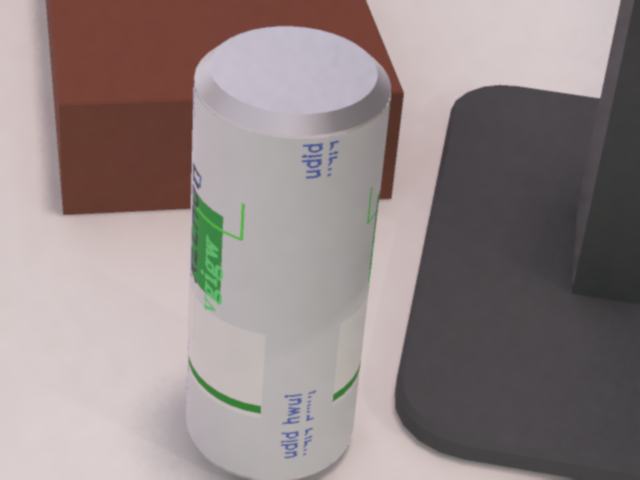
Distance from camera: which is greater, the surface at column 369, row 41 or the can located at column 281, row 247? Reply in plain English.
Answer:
My answer is the surface at column 369, row 41.
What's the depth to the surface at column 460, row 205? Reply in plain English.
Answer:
587mm, roughly.
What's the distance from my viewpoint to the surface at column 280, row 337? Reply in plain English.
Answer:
About 440mm from the camera.
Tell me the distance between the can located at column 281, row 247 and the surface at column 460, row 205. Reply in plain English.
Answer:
My estimate is 178mm.
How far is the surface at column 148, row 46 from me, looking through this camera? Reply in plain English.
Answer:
The depth is 587mm.
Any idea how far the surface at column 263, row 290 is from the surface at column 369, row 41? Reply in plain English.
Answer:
~196mm
